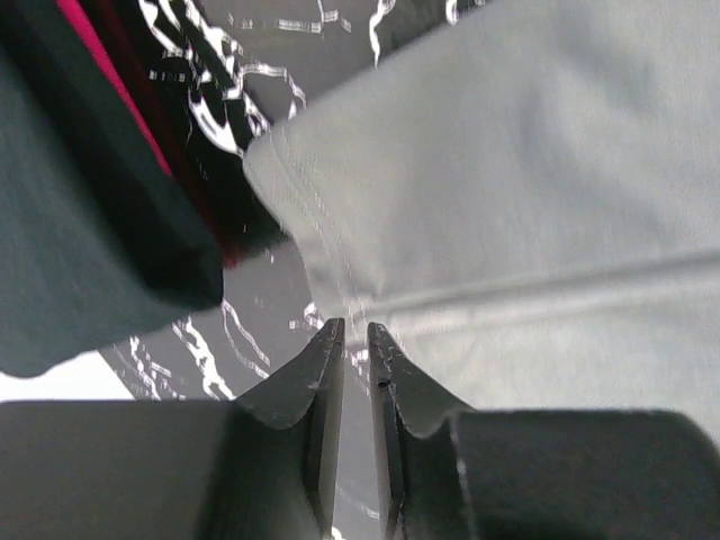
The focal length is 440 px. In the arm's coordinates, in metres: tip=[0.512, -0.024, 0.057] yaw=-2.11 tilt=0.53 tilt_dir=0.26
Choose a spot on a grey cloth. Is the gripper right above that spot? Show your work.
Grey cloth: at (506, 201)
Where the gripper would land: (389, 285)
Gap right in the image ≈ 0.039 m
Gap up in the image ≈ 0.041 m
Image right, in the arm's axes = (cos(yaw), sin(yaw)) = (cos(-2.11), sin(-2.11)) = (-0.513, -0.858)
Image up, in the arm's axes = (-sin(yaw), cos(yaw)) = (0.858, -0.513)
Move = gap right · image right + gap up · image up = 0.039 · (-0.513, -0.858) + 0.041 · (0.858, -0.513) = (0.015, -0.054) m
New position = tip + move = (0.512, -0.024) + (0.015, -0.054) = (0.527, -0.078) m
Distance to move = √(0.015² + (-0.054)²) = 0.056 m
Lined up (within 0.02 m)? 0.056 ≥ 0.02, so no
